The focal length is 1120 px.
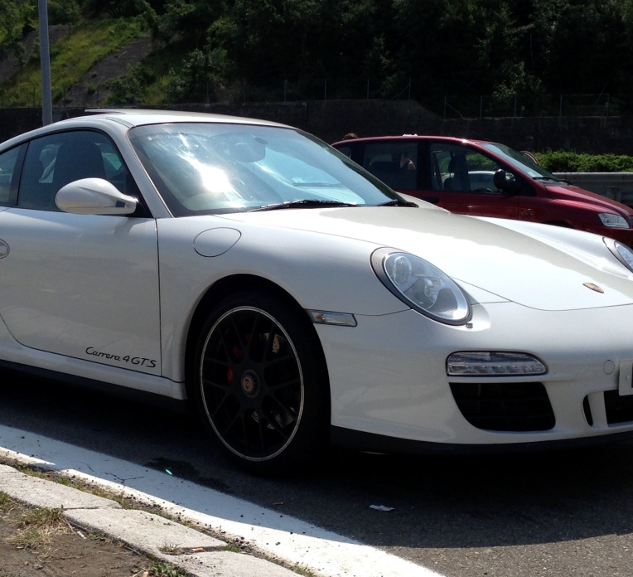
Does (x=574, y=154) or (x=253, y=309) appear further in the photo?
(x=574, y=154)

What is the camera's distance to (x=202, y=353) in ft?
14.8

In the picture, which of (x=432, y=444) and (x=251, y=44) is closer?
(x=432, y=444)

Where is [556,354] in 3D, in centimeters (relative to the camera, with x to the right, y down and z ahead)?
(85, 24, 403)

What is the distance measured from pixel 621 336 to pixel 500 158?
27.0 feet

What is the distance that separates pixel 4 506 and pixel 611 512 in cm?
215

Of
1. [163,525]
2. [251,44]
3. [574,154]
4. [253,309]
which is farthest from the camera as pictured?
[251,44]

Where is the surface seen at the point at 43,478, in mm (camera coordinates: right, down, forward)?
(-1023, 713, 4131)

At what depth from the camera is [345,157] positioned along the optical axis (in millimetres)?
5979

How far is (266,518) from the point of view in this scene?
3924mm

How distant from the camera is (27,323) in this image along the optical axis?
531 cm

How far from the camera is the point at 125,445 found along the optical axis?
4939 millimetres

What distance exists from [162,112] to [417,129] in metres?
47.4

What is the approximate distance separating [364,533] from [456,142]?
8.90m

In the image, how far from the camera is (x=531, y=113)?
52.8 m

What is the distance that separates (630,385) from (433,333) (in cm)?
80

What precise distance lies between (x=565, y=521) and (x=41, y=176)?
3090 mm

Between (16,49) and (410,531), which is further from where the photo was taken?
(16,49)

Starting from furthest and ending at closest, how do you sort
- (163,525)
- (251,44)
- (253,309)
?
(251,44), (253,309), (163,525)

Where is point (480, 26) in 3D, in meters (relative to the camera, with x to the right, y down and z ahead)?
(8.57, -13.67, 59.51)

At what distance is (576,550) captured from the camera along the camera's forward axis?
370 cm

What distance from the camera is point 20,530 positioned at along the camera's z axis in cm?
347

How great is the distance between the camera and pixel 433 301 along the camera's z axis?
4.10m
